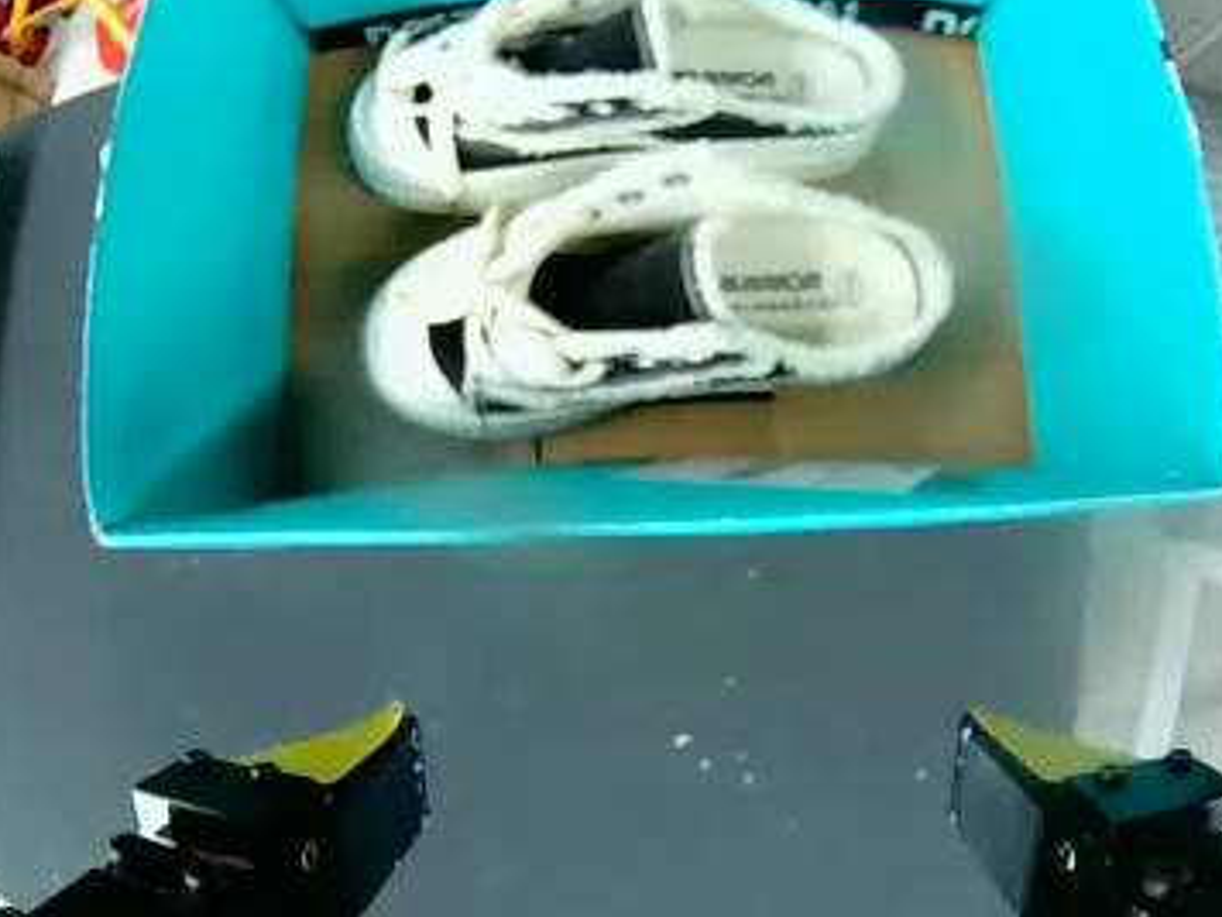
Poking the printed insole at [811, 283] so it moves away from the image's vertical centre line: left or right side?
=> left
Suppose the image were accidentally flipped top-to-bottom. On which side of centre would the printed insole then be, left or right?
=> right
